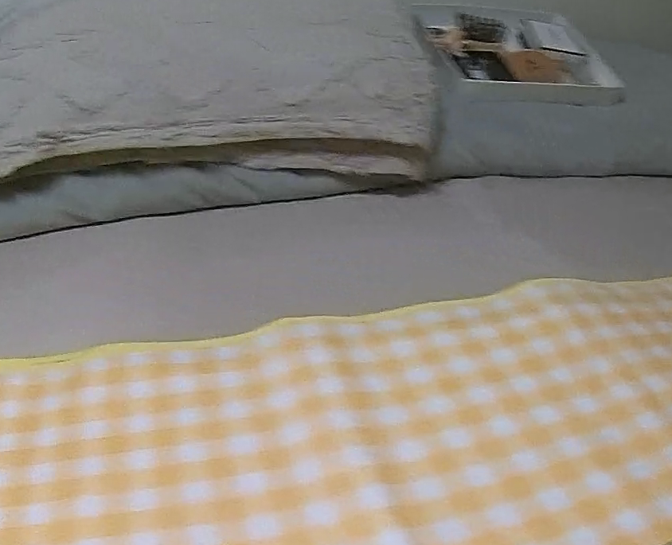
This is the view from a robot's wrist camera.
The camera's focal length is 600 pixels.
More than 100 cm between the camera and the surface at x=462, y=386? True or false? false
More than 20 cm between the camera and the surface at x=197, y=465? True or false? true
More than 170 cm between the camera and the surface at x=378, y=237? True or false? false
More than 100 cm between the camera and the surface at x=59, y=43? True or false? false
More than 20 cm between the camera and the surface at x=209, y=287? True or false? true
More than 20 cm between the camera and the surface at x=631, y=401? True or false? true
